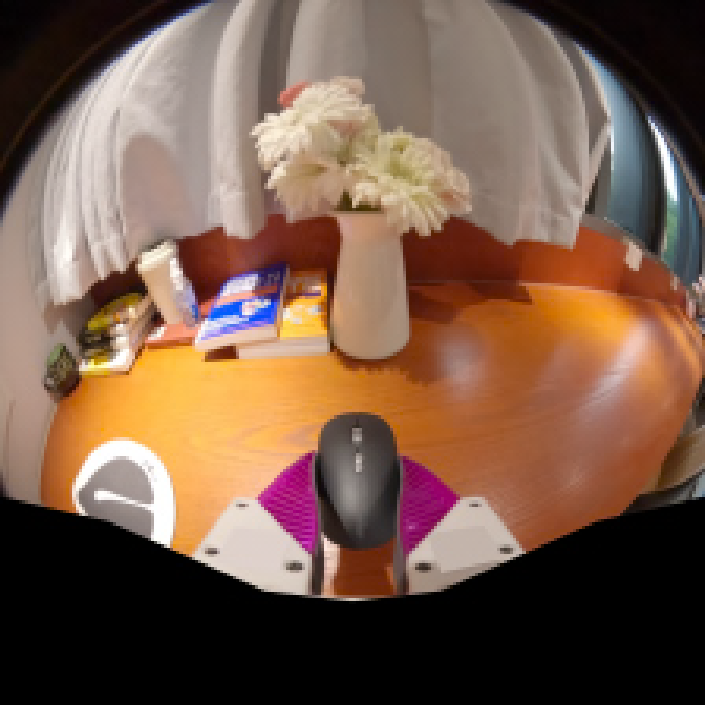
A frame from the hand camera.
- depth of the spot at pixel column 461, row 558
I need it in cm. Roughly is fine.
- The depth is 6 cm.
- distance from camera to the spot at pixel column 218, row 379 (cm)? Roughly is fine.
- About 39 cm from the camera.
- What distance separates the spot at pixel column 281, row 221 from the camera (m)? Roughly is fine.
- It's roughly 0.48 m from the lens.
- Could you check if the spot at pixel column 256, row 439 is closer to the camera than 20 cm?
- nope
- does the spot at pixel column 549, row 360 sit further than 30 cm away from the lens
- yep
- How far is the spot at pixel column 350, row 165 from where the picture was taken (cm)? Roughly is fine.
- 21 cm, roughly.
